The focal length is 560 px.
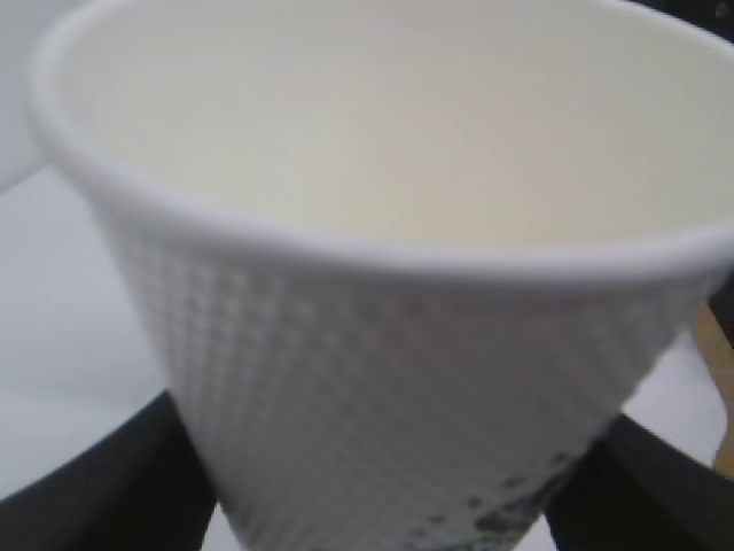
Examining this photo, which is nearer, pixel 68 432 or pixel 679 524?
pixel 679 524

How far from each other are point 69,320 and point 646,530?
39.2 centimetres

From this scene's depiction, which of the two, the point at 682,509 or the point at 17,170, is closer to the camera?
the point at 682,509

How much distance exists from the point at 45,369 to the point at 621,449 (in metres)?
0.353

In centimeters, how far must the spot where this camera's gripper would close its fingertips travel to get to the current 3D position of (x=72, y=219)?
46.4

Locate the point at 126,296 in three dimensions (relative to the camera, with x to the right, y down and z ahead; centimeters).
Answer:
(-17.2, 2.9, 40.7)

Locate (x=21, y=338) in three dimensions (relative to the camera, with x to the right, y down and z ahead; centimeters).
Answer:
(-22.5, 5.3, 37.0)

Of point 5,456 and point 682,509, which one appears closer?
point 682,509

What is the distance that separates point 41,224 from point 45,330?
0.152 m

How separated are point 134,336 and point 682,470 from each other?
35.2 centimetres

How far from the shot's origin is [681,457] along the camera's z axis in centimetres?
8.2

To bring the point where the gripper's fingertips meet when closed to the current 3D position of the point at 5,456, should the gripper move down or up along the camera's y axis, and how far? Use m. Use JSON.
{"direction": "down", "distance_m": 0.071}

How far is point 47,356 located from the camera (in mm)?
355

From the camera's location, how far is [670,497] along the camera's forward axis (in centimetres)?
7.1

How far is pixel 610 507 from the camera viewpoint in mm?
84

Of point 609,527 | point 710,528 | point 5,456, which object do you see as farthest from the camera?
point 5,456

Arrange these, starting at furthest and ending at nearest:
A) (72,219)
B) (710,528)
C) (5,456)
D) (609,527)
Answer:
(72,219) → (5,456) → (609,527) → (710,528)

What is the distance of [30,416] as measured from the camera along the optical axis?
31.6 cm

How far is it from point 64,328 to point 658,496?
1.268 feet

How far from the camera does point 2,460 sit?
0.952 ft

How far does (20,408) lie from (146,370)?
6.8 cm

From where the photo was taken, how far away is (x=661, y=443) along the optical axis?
3.32 inches

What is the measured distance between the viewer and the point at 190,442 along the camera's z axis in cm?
9.8

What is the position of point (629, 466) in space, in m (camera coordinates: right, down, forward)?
(0.036, 0.029, 0.079)

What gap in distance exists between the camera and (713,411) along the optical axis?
32.0 centimetres

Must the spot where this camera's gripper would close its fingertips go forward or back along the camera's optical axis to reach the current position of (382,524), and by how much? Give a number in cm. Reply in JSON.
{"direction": "back", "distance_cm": 4.6}

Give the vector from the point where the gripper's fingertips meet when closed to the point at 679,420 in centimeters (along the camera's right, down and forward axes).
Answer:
(17.0, 5.8, 19.3)
